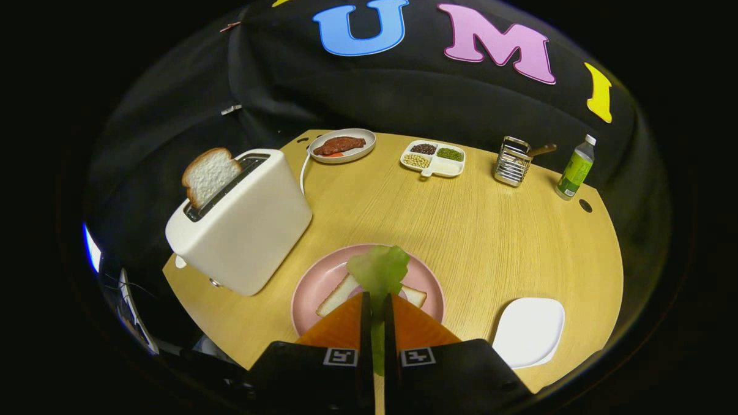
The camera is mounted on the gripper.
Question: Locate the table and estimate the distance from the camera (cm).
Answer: (472, 233), 31.7 cm

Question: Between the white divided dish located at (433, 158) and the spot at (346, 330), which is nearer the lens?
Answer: the spot at (346, 330)

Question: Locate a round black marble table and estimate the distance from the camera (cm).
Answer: I can't answer that: there isn't a round black marble table in the photo.

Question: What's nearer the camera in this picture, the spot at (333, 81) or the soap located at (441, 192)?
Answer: This photo doesn't show any soap.

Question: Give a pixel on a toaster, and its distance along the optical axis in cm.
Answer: (246, 224), 22.2 cm

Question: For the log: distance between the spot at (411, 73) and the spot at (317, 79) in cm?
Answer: 34.6 cm

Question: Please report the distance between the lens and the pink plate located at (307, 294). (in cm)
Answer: 24.4 cm

